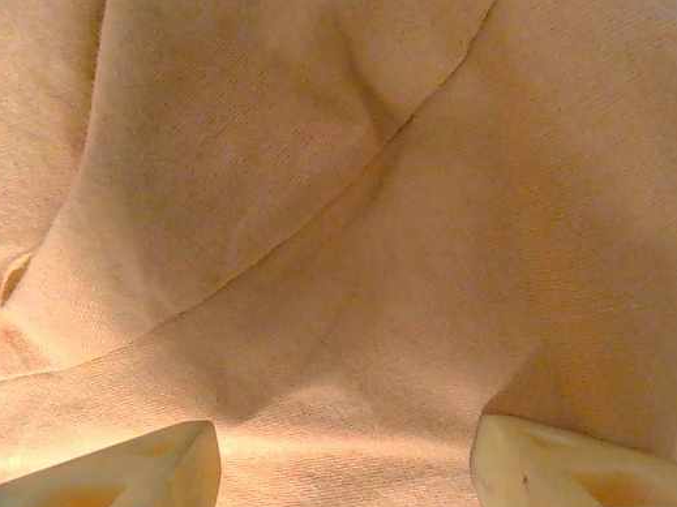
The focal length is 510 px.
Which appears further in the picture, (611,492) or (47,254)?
(47,254)

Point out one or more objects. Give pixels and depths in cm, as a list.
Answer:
- whole t-shirt (342, 196): 9.3 cm

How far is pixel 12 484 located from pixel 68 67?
0.256 ft

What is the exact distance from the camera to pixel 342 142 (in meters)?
0.09

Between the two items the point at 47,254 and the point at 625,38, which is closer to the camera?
the point at 625,38

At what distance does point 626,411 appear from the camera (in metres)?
0.08

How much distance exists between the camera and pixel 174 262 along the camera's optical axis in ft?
0.33

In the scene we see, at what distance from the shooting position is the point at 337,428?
99mm

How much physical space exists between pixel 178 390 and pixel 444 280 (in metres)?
0.06

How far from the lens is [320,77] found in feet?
0.29

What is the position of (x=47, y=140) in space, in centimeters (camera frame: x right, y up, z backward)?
(-6.0, 2.3, -10.5)

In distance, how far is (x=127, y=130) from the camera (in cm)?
9.7

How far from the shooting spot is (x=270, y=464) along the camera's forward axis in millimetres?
105

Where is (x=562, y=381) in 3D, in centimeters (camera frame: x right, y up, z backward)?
(3.7, -2.1, -8.3)

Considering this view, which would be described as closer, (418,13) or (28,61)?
(418,13)

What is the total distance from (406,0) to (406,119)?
0.02 meters

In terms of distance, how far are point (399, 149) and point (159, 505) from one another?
65mm

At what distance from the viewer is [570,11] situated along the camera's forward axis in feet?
0.25
